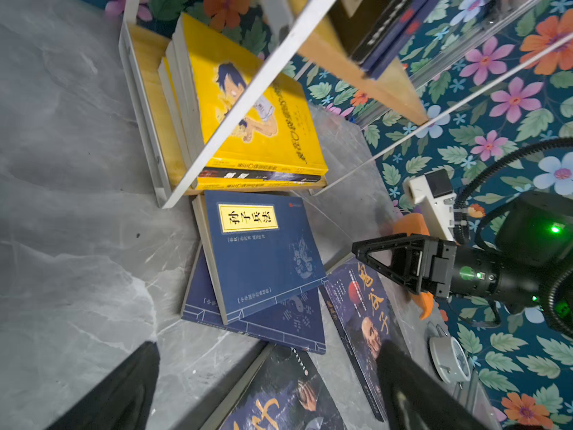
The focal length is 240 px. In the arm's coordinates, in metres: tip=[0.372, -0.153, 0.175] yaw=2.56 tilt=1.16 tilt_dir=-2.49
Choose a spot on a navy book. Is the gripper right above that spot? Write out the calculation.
Navy book: at (260, 249)
Going straight down, the gripper lands at: (146, 373)
Error right in the image ≈ 0.090 m
Error up in the image ≈ 0.120 m
Image right, in the arm's axes = (cos(yaw), sin(yaw)) = (cos(2.56), sin(2.56)) = (-0.836, 0.549)
Image up, in the arm's axes = (-sin(yaw), cos(yaw)) = (-0.549, -0.836)
Move = error right × image right + error up × image up = 0.090 × (-0.836, 0.549) + 0.120 × (-0.549, -0.836) = (-0.141, -0.051) m
Goal = tip + move = (0.372, -0.153) + (-0.141, -0.051) = (0.231, -0.204) m
Distance to move = √((-0.141)² + (-0.051)²) = 0.150 m
Lined up (within 0.02 m)? 0.150 ≥ 0.02, so no
